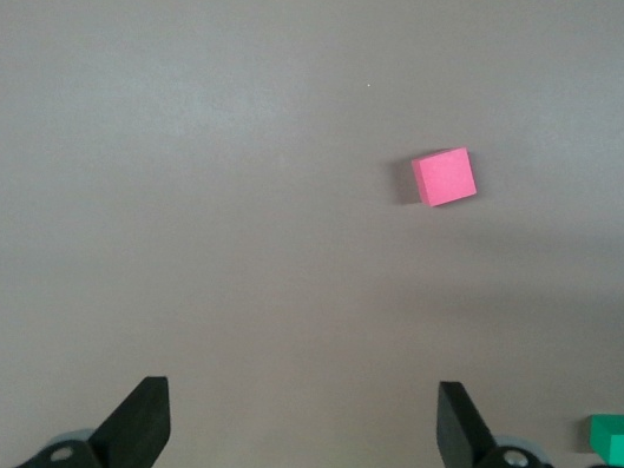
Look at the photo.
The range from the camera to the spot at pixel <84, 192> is 65 centimetres.
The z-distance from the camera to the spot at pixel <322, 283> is 65 centimetres.
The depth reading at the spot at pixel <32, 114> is 64 centimetres.
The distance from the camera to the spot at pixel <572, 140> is 59 centimetres.
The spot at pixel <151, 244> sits 66 centimetres from the camera.
